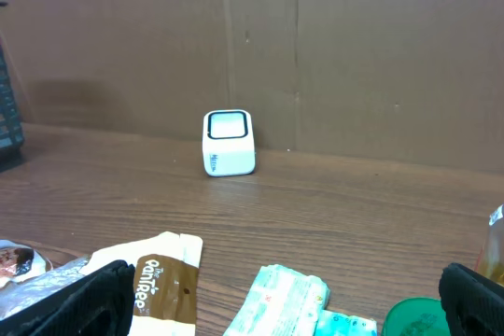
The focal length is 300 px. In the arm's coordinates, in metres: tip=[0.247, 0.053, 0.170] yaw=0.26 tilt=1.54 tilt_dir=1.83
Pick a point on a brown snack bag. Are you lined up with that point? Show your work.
Brown snack bag: pixel (164, 256)
Where the gripper would land, going straight down: below the picture
Gap right in the picture ≈ -0.139 m
Gap up in the picture ≈ 0.171 m
Picture right, in the arm's axes = (cos(yaw), sin(yaw)) = (cos(0.26), sin(0.26)) = (0.966, 0.257)
Picture up, in the arm's axes = (-sin(yaw), cos(yaw)) = (-0.257, 0.966)
Move = gap right · picture right + gap up · picture up = -0.139 · (0.966, 0.257) + 0.171 · (-0.257, 0.966) = (-0.178, 0.129) m
Target = tip + move = (0.247, 0.053) + (-0.178, 0.129) = (0.069, 0.182) m
Distance to move = √((-0.178)² + 0.129²) = 0.220 m
Lined up (within 0.02 m)? 0.220 ≥ 0.02, so no
